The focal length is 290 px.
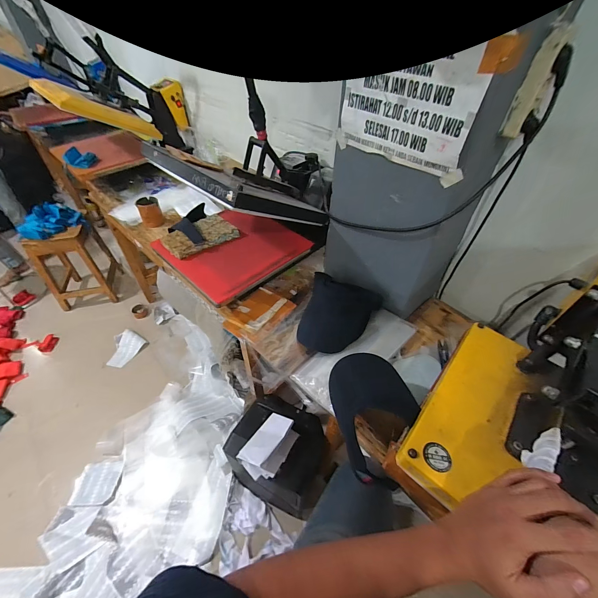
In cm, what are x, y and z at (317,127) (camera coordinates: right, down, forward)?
(6.4, -58.5, 99.8)

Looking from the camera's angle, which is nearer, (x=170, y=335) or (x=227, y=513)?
(x=227, y=513)

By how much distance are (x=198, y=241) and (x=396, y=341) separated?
0.67m

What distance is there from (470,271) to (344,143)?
1.775 ft

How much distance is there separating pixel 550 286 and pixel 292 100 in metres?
0.97

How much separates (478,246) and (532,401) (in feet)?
1.64

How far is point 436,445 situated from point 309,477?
1.934 feet

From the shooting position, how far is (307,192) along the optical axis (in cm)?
103.3

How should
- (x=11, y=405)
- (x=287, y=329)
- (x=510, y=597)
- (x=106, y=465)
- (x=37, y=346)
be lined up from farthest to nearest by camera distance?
1. (x=37, y=346)
2. (x=11, y=405)
3. (x=106, y=465)
4. (x=287, y=329)
5. (x=510, y=597)

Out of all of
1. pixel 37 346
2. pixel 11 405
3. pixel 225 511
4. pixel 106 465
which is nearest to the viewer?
pixel 225 511

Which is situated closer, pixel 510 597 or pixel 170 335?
pixel 510 597

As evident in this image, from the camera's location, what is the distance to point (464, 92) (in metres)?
0.49

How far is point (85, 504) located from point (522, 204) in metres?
1.79

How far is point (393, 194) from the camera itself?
2.271ft

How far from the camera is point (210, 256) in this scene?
0.94m

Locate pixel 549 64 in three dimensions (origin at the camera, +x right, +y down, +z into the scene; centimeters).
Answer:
(40.4, -37.8, 47.2)

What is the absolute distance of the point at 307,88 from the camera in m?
0.95

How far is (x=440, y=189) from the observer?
60.1cm

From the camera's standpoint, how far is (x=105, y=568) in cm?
102.6

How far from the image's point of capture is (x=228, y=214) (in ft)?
3.38

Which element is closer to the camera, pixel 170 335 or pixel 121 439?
pixel 121 439

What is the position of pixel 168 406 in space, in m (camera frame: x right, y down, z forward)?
(-0.636, 0.523, 1.422)

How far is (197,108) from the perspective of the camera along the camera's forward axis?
1.39m
